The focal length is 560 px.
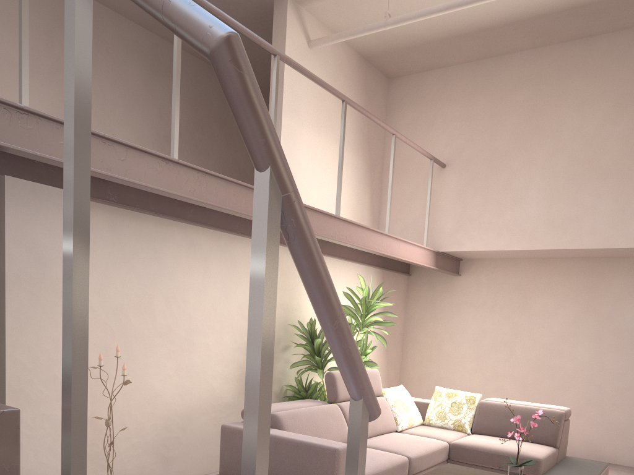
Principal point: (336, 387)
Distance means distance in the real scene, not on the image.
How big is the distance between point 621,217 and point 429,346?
2.68 m

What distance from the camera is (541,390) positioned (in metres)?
6.56

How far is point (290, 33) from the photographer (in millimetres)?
5155

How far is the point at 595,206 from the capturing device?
5.51 meters

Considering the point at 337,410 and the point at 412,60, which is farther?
the point at 412,60

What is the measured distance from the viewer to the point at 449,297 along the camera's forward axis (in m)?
7.12

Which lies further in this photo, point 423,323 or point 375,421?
point 423,323

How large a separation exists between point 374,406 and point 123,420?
331 cm

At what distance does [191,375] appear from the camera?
14.8 feet

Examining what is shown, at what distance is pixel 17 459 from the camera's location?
3.73ft

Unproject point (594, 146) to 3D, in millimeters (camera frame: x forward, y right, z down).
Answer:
(5486, 2522, -2352)

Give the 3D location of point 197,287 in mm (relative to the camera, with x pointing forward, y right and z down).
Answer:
(4457, -1103, -795)

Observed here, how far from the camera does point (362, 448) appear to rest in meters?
1.14

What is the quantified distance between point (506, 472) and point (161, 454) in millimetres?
2781

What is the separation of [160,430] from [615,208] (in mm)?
4671

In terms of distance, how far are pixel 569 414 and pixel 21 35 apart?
4.81 meters

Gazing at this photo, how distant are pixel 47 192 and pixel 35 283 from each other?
20.9 inches

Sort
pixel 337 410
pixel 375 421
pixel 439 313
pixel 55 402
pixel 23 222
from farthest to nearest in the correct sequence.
pixel 439 313 → pixel 375 421 → pixel 337 410 → pixel 55 402 → pixel 23 222

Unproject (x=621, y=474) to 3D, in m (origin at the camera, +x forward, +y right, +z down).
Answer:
(5.72, 2.91, 0.89)

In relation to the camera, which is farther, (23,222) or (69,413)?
(23,222)

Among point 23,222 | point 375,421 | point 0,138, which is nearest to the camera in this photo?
point 0,138

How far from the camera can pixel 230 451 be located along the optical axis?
12.8 feet

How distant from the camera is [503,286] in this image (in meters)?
6.74
